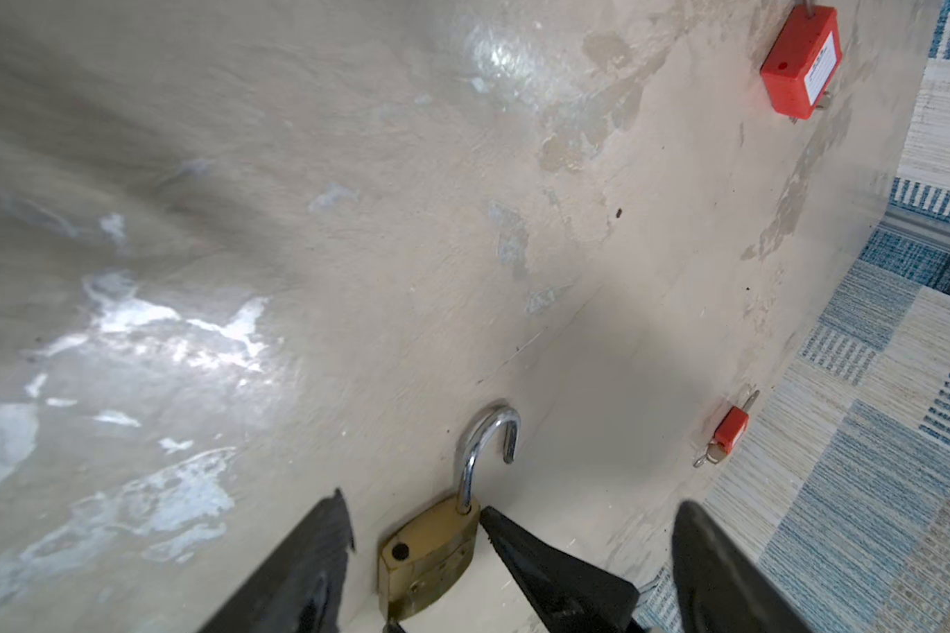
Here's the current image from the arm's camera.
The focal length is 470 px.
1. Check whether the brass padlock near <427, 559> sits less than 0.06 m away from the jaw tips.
No
